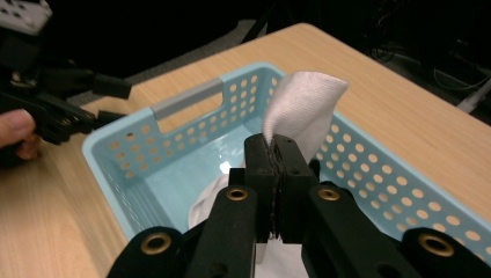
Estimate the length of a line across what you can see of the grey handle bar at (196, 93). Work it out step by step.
Physical size ≈ 7.7 cm
Endpoints: (154, 114), (221, 82)
Size in pixels = √((221 - 154)² + (114 - 82)²) = 74 px
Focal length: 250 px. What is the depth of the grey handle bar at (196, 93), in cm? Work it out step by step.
Distance = focal length · physical size / size in pixels = 250 · 7.7 / 74 = 26.0 cm
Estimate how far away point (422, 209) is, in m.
0.22
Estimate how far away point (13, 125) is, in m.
0.20
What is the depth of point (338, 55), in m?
0.47
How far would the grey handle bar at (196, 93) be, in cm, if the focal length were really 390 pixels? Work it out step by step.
Distance = focal length · physical size / size in pixels = 390 · 7.7 / 74 = 40.6 cm
